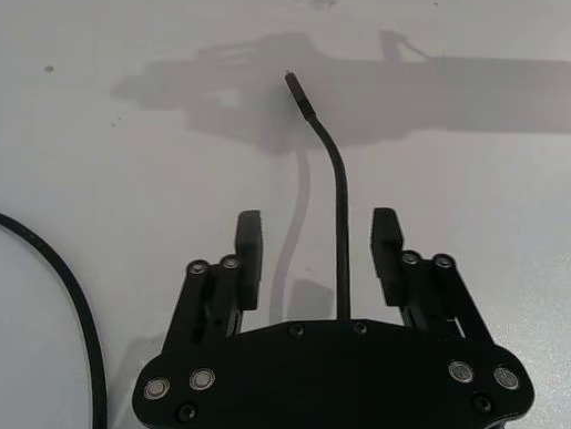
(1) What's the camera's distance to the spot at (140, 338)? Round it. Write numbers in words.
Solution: Nineteen centimetres
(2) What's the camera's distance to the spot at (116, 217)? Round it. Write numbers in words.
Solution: Twenty-two centimetres
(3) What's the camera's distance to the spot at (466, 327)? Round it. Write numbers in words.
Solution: Twelve centimetres
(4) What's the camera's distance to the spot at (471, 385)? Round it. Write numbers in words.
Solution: Nine centimetres
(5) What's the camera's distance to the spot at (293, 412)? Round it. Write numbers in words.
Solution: Nine centimetres
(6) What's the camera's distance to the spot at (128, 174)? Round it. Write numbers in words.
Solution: Twenty-three centimetres
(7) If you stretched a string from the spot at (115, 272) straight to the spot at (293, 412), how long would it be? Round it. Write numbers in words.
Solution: Fourteen centimetres
